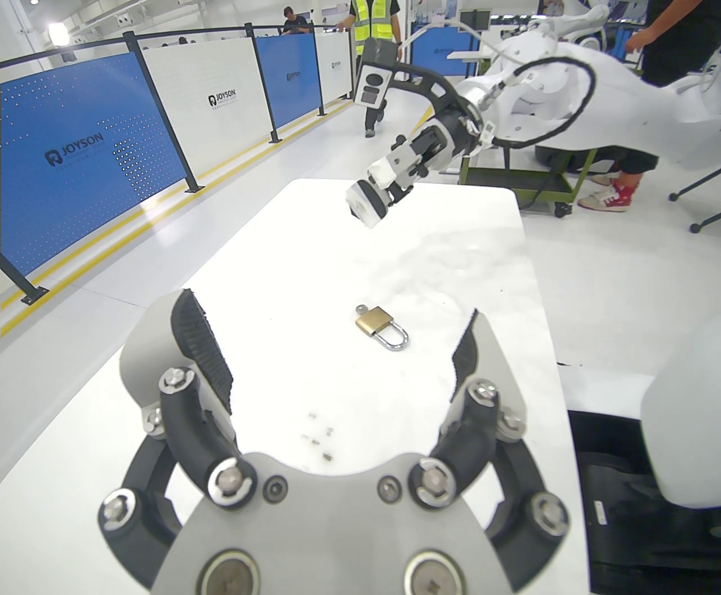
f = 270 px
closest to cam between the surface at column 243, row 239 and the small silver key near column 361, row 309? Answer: the small silver key near column 361, row 309
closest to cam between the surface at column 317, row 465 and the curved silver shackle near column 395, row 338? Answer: the surface at column 317, row 465
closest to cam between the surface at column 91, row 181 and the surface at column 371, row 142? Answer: the surface at column 91, row 181
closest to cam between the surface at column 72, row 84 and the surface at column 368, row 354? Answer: the surface at column 368, row 354
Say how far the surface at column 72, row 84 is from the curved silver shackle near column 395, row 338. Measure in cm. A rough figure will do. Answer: approx. 239 cm
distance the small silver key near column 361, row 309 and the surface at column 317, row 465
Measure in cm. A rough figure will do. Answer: approx. 21 cm
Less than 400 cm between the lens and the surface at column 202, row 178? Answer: yes
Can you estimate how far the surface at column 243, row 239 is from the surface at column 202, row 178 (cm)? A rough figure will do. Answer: approx. 242 cm
